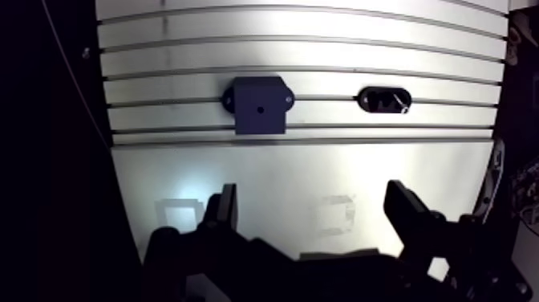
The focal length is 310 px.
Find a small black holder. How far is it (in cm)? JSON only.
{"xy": [257, 99], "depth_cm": 43.4}
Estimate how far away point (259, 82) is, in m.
0.45
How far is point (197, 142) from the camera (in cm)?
52.9
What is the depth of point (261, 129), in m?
0.45
